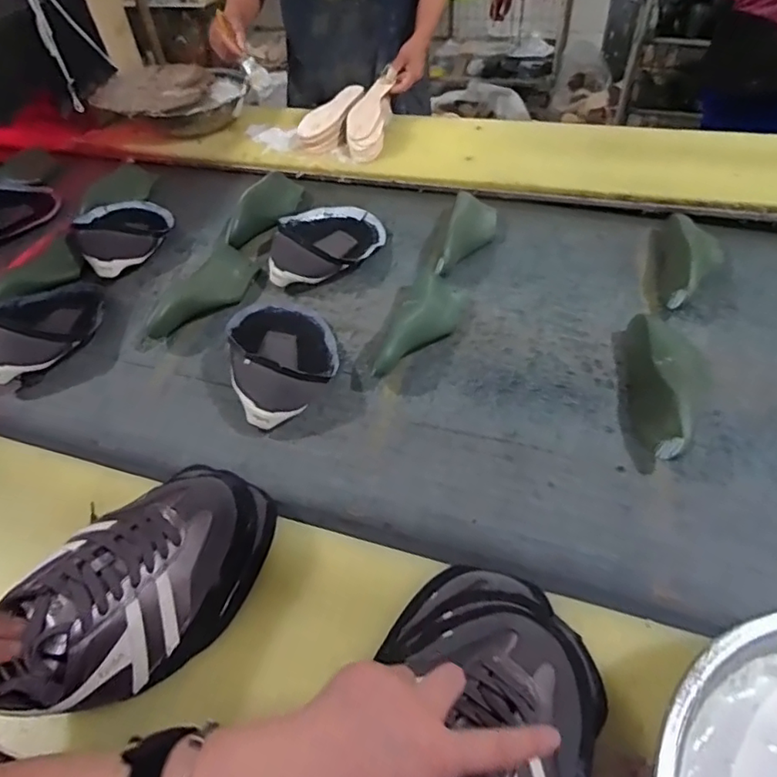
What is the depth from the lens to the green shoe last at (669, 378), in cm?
74.0
